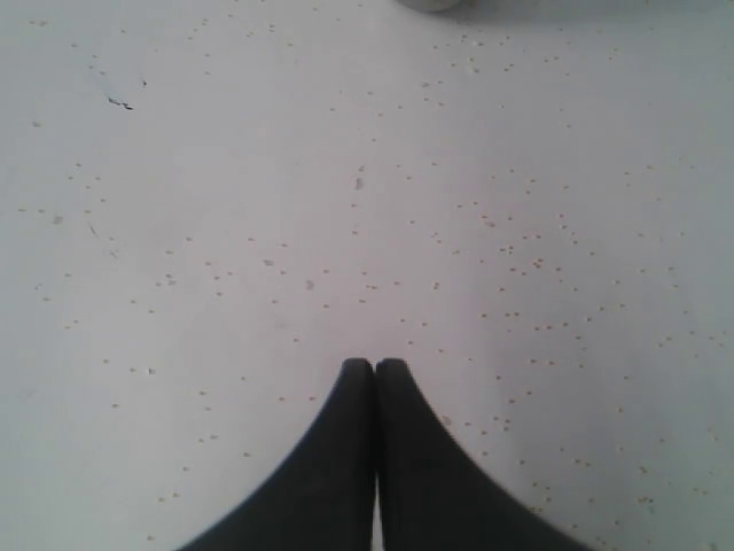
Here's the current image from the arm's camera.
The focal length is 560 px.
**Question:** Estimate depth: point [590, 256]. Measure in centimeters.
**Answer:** Somewhere near 29.3 cm.

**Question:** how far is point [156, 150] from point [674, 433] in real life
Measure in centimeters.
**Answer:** I get 29.1 cm.

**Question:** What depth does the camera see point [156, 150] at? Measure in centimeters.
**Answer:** 29.2 cm from the camera.

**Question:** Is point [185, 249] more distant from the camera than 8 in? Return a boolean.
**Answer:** True

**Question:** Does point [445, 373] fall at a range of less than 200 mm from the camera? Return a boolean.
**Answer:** False

